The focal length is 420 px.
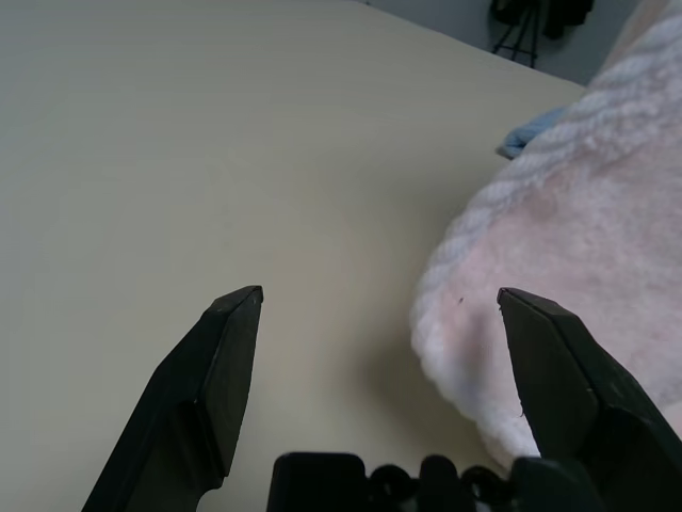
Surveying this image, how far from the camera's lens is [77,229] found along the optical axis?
0.833ft

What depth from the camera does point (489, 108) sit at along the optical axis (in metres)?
0.543

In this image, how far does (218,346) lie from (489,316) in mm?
106

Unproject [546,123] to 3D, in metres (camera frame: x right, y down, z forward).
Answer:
(0.205, -0.139, 0.418)

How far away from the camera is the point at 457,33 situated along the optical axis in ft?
6.429

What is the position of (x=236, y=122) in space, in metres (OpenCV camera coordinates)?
(-0.102, -0.134, 0.403)

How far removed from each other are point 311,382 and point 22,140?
1.006ft

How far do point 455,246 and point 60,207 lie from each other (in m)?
0.256

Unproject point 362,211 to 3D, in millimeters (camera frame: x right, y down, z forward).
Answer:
(16, -37, 313)

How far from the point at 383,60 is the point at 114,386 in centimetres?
61.7

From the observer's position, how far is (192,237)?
263mm

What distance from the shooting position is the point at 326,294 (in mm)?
241

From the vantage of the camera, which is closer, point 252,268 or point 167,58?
point 252,268

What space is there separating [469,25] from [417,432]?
2179 mm

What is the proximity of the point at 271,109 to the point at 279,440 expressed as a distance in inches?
13.98

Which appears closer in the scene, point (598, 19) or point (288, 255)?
point (288, 255)

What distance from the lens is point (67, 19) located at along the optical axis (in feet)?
1.895

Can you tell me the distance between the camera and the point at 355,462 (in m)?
0.062

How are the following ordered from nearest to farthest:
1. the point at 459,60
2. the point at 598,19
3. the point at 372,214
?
the point at 372,214 → the point at 459,60 → the point at 598,19

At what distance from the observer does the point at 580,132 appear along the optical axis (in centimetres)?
12.6

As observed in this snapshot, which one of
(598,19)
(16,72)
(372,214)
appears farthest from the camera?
(598,19)

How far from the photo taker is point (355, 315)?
0.763 feet
